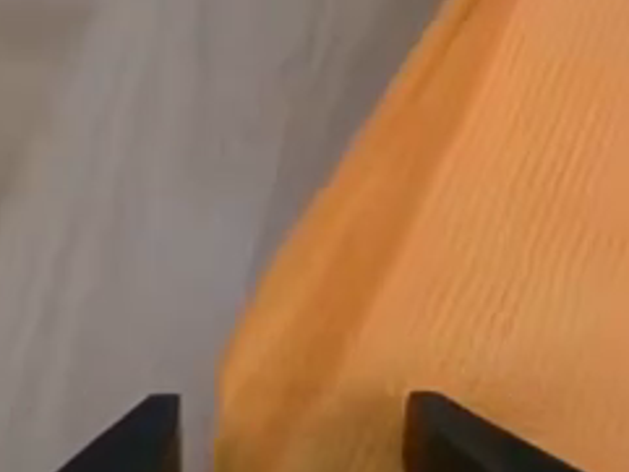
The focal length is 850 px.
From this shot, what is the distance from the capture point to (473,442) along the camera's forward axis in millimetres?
90

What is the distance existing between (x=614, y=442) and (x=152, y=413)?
6.5 cm

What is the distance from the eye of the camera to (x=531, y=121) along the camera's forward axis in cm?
15.2

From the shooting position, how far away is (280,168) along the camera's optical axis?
0.513 ft

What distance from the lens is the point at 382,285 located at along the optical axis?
0.130 m

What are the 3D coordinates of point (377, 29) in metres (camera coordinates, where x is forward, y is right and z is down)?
(0.180, 0.012, -0.042)

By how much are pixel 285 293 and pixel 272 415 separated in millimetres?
20

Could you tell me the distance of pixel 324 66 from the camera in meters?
0.173

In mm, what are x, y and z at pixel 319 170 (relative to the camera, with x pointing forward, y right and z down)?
(157, 0, -12)

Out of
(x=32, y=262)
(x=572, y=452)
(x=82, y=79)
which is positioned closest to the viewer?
(x=572, y=452)

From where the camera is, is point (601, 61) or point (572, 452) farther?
point (601, 61)

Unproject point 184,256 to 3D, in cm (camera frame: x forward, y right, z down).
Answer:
(14.4, -2.3, 0.4)

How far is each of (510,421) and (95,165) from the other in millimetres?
85

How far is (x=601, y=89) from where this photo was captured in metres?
0.157

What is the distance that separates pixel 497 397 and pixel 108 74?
0.099m

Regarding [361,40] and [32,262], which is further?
[361,40]

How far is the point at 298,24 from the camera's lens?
0.180 meters

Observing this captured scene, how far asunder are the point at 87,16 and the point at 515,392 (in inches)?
4.62

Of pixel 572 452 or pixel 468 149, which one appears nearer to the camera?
pixel 572 452

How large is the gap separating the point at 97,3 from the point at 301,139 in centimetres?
5.8

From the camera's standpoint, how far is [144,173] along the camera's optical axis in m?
0.154

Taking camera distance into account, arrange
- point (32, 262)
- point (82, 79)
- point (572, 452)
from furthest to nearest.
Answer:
point (82, 79), point (32, 262), point (572, 452)

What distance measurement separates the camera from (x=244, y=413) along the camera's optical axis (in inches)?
4.59
